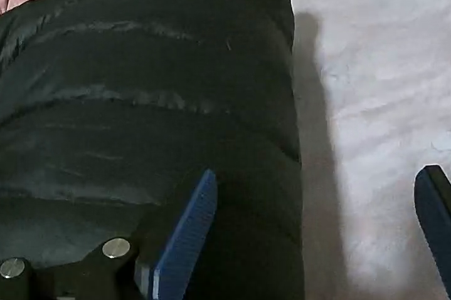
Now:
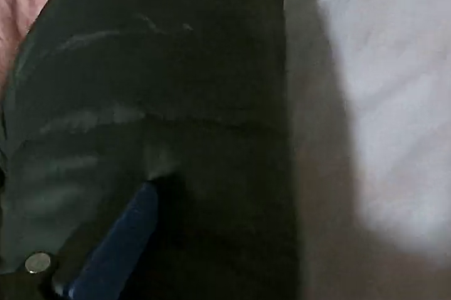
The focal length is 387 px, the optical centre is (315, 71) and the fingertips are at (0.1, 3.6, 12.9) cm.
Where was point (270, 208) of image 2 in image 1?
[289, 210]
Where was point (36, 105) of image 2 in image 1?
[56, 88]
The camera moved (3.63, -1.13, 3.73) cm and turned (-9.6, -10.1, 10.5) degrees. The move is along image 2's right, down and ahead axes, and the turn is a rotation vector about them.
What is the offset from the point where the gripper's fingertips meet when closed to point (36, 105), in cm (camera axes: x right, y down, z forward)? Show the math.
Match in image 1: (56, 88)
Lens distortion: too large to triangulate
Depth ≈ 13.2 cm
Right of the camera ≈ -11.8 cm
Down from the camera ≈ 1.4 cm
Offset = (right, down, depth) − fingertips = (-11.8, 1.4, 13.2) − (0.1, 3.6, 12.9) = (-11.9, -2.2, 0.3) cm
Would closing now pinch that exact spot? no
